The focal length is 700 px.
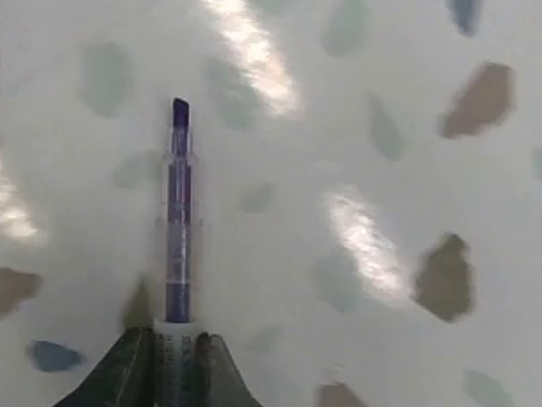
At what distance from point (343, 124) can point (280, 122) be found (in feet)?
0.05

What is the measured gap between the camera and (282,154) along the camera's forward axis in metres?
0.15

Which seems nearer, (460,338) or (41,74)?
(41,74)

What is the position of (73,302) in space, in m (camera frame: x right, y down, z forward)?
(-0.042, 0.021, 0.146)

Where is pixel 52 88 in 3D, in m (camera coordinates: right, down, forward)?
(-0.046, -0.024, 0.143)

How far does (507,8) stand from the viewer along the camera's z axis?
16.1 cm

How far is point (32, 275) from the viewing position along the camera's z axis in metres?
0.14

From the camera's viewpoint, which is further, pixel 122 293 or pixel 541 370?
pixel 541 370

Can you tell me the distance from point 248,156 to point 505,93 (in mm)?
60

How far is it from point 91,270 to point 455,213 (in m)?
0.08

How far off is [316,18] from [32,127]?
0.07m

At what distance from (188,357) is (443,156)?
0.237ft

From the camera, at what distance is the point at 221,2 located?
0.15m

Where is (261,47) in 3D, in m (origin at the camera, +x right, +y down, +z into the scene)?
(-0.002, -0.033, 0.151)

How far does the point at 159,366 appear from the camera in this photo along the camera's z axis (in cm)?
14.6

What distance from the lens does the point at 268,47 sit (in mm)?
151

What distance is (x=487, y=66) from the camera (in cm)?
16.1

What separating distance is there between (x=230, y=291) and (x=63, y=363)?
40 mm

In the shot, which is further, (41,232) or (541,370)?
(541,370)

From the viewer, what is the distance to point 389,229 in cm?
15.9

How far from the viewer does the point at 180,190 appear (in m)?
0.15
